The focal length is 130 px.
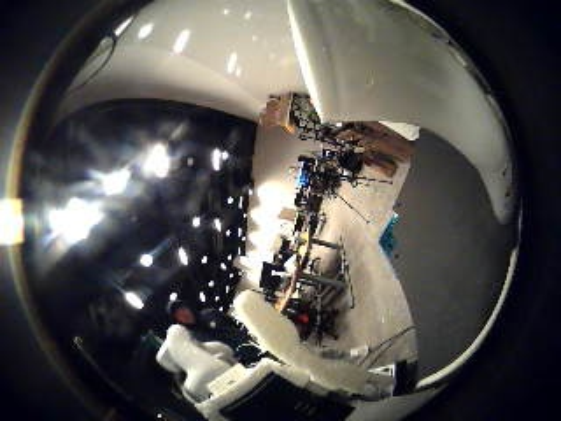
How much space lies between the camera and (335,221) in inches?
118.61

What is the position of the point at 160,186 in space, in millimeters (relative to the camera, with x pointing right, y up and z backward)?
(-2801, 498, -2401)

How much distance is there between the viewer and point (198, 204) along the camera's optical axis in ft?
12.183

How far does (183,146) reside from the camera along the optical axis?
2721 millimetres

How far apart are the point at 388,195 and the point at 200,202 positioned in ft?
14.802

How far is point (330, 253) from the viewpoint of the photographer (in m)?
2.700

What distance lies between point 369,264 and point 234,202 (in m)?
5.255

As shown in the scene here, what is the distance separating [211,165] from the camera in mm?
3848

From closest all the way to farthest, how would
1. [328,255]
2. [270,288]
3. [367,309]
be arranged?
[367,309] < [270,288] < [328,255]

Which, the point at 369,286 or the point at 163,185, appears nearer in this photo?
the point at 369,286

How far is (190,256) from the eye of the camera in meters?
3.590

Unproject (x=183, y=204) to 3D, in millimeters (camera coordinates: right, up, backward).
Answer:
(-2664, 100, -3145)

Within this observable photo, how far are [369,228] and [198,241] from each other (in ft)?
15.219

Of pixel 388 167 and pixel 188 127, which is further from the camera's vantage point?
pixel 188 127

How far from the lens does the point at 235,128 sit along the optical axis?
4.478 metres

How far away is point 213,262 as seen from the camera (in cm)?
474.6

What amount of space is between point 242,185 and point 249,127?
2.680 m

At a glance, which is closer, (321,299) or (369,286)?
(369,286)

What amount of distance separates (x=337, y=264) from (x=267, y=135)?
5929mm

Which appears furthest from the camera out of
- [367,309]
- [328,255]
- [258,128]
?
[258,128]

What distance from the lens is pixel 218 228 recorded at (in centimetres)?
473.2

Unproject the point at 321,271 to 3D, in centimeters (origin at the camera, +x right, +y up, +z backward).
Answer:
(98.3, -147.8, -283.9)

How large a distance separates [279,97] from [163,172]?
8.489 feet
